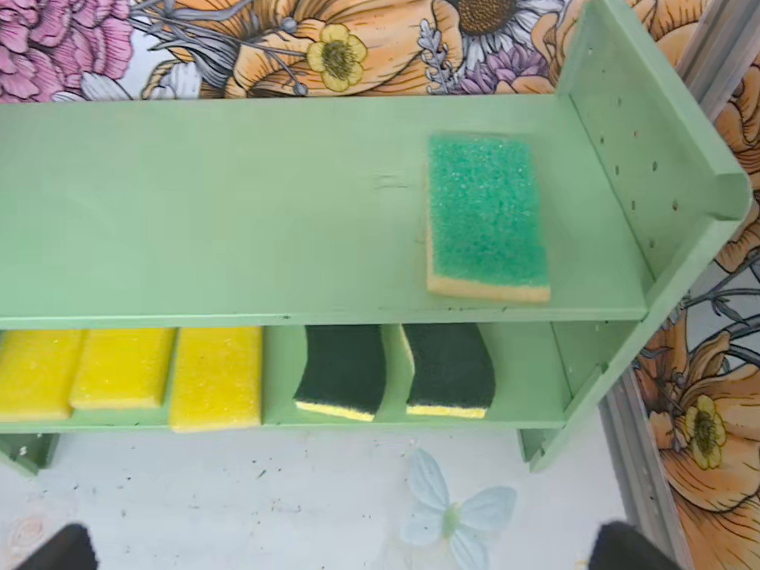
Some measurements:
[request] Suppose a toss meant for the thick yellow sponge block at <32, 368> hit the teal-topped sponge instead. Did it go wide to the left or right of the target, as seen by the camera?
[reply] right
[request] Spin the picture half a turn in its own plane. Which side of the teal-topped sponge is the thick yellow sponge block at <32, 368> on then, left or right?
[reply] right
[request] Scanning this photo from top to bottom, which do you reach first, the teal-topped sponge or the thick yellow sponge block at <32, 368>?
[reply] the teal-topped sponge
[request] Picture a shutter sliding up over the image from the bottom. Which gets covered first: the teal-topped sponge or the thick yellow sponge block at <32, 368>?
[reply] the thick yellow sponge block
